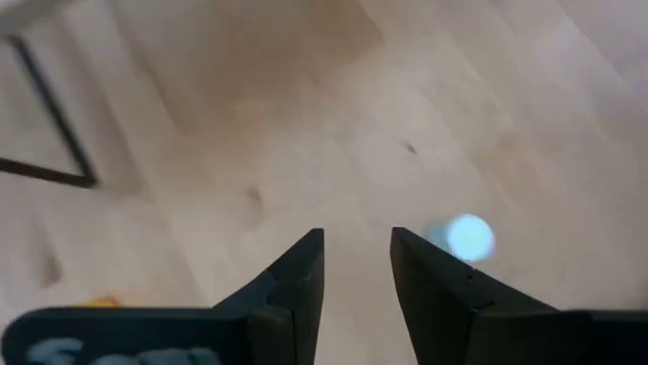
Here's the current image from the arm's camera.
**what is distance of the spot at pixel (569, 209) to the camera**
The depth at the spot at pixel (569, 209) is 0.245 metres.

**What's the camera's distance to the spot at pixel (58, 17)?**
As far as I can tell, the spot at pixel (58, 17) is 0.302 metres from the camera.

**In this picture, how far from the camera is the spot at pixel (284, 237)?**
The distance from the camera to the spot at pixel (284, 237) is 0.252 metres.

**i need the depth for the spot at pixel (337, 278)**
The z-distance from the camera to the spot at pixel (337, 278) is 0.244 metres.

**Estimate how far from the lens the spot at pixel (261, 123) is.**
The image puts the spot at pixel (261, 123) at a depth of 0.271 metres.

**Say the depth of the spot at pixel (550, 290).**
The depth of the spot at pixel (550, 290) is 0.235 metres.

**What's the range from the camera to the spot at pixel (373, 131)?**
The camera sees the spot at pixel (373, 131) at a depth of 0.265 metres.

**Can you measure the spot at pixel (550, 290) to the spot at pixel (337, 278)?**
A straight line from the spot at pixel (550, 290) to the spot at pixel (337, 278) would be 0.154 metres long.

